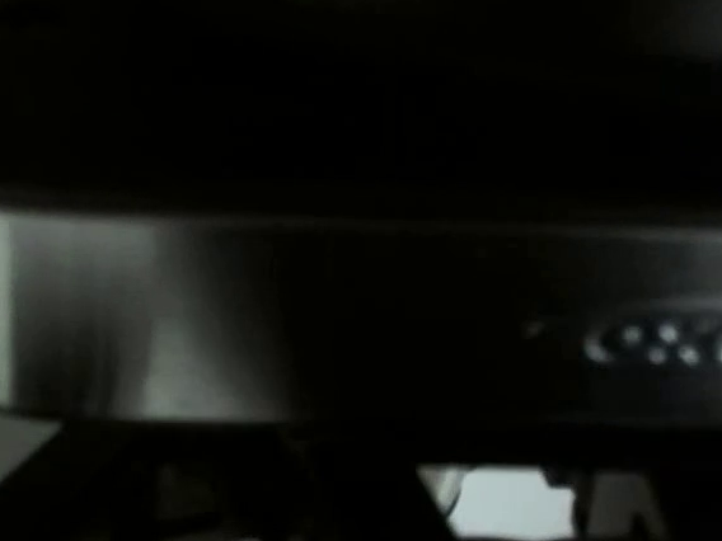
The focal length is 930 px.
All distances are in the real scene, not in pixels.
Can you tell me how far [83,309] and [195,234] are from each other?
1.4cm

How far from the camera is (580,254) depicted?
7.3cm

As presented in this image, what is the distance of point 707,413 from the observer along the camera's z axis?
0.084m

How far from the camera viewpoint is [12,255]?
0.076 metres

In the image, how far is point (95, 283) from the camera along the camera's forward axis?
3.03 inches

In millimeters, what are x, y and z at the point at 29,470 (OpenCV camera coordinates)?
(-36, 22, 99)

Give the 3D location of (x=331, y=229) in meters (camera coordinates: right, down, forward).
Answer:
(-0.002, -0.003, 0.073)

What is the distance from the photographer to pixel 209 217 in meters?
0.073

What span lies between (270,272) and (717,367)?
0.121 feet

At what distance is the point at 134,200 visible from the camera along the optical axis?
73mm

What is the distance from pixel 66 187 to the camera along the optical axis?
0.073 meters

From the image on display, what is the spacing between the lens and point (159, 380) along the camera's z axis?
0.274ft

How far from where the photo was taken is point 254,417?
0.282 feet

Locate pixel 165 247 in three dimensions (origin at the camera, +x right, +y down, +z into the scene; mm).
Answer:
(-16, -2, 74)

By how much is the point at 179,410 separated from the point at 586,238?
3.9 cm
